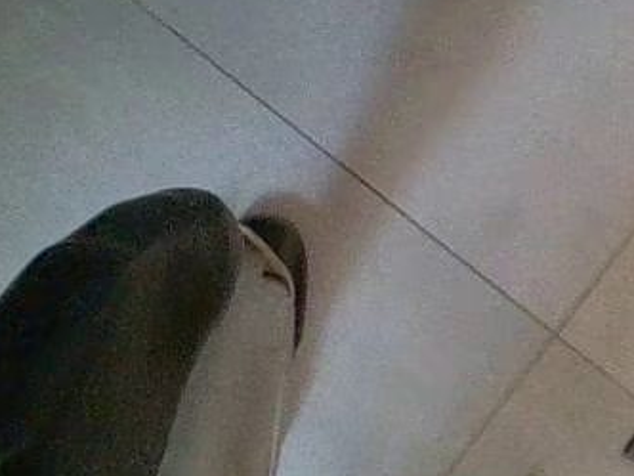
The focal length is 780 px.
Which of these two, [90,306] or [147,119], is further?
[147,119]

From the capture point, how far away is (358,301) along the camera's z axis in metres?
0.621

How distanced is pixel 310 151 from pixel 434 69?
0.122m

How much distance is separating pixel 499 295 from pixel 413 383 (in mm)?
100

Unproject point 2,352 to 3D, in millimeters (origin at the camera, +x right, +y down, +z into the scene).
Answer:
(-25, 9, 67)

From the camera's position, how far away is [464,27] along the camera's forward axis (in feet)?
1.985

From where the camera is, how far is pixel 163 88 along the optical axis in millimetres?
613

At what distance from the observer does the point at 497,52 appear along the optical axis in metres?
0.605

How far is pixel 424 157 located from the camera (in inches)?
24.48

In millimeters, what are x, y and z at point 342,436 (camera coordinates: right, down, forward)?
(23, 161, 645)

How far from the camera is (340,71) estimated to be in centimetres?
61.6

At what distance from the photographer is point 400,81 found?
2.010 feet

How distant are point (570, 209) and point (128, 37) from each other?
373 mm

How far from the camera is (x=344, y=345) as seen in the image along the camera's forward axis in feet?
2.062

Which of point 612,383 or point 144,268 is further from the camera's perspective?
point 612,383

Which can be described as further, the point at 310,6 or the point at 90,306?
the point at 310,6

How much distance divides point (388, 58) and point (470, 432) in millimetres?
314

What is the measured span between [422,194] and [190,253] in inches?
21.38

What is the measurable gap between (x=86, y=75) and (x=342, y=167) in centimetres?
20.8

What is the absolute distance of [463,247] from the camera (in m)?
0.627

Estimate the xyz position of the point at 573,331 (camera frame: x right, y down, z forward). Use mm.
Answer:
(213, 77, 629)
